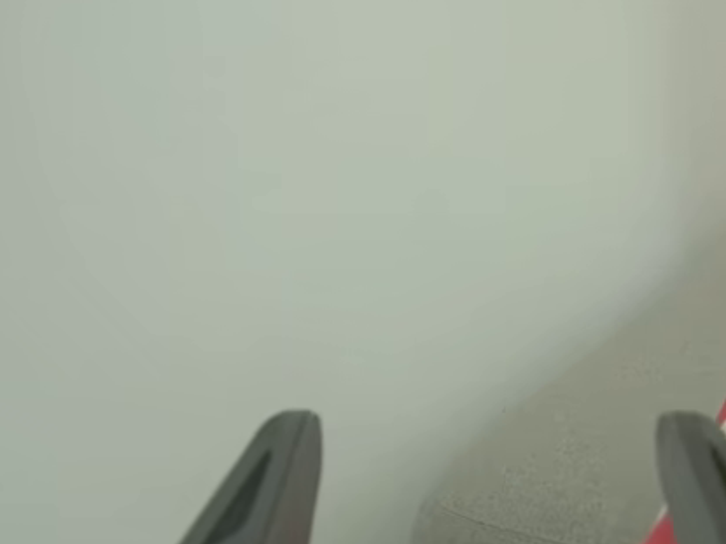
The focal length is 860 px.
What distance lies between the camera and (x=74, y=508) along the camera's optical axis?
0.704 meters

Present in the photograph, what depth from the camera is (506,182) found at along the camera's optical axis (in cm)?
102.3

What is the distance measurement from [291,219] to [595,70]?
20.59 inches

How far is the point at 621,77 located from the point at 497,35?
0.268 metres

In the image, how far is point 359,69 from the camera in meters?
0.863

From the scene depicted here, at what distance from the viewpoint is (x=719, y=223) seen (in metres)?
1.400

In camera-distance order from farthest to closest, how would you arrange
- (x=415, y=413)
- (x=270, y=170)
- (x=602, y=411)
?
(x=415, y=413), (x=270, y=170), (x=602, y=411)

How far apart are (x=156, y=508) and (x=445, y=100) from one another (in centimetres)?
51.2

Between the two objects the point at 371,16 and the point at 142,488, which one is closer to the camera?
the point at 142,488

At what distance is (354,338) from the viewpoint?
87.9cm

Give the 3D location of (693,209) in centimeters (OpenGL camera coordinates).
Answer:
(53.3, 10.6, -132.9)

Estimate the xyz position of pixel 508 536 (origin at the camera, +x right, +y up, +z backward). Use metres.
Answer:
(0.106, -0.194, -0.602)

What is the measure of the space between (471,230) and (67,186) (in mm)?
453

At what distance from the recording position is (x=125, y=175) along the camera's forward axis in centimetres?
72.0

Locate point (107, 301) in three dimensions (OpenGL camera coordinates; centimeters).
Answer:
(-19.9, -2.6, -71.4)

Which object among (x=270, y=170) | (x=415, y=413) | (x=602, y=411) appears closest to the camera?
(x=602, y=411)

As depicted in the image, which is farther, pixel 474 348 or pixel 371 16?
pixel 474 348

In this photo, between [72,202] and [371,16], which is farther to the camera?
[371,16]

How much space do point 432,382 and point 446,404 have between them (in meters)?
0.039

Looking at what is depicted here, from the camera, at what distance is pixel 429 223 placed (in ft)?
3.080

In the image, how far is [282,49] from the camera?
2.638 feet

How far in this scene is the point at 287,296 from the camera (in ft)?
2.706

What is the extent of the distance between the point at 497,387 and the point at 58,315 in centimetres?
53.1
